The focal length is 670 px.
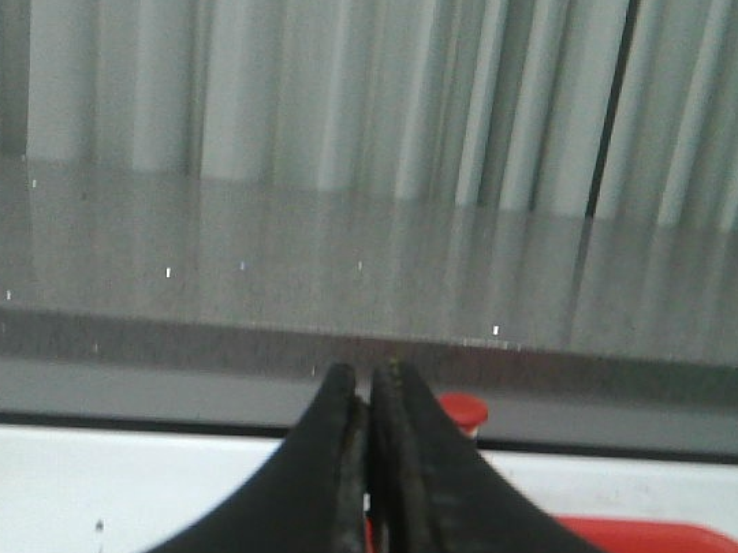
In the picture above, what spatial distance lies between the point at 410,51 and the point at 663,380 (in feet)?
2.30

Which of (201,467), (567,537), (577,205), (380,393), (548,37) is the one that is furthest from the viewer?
(577,205)

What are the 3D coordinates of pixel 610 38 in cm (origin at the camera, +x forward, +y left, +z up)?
(108.8, -39.4, 38.8)

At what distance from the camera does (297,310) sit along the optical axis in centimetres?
56.1

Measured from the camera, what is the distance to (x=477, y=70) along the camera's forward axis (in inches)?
42.96

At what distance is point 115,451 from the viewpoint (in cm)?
50.9

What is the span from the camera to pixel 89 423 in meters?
0.54

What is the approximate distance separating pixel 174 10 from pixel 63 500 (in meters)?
0.80

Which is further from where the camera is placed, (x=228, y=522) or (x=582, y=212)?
(x=582, y=212)

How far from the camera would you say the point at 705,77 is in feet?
3.66

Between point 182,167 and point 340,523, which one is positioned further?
point 182,167

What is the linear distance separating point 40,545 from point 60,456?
0.10 m

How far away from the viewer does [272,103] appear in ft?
3.63

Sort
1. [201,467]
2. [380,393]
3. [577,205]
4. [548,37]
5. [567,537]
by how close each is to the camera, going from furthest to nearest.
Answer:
[577,205], [548,37], [201,467], [380,393], [567,537]

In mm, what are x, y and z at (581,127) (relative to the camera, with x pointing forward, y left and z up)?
(1134, -361, 253)

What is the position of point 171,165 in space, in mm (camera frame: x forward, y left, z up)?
(1101, 324, 182)

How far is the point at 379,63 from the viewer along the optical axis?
43.23 inches

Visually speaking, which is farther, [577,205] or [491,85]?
[577,205]

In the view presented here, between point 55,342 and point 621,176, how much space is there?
967mm

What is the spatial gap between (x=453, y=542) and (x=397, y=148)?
108.6 centimetres

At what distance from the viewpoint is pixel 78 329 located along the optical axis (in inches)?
20.12

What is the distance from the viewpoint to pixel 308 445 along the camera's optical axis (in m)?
0.09

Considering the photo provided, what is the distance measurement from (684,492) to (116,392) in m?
0.46
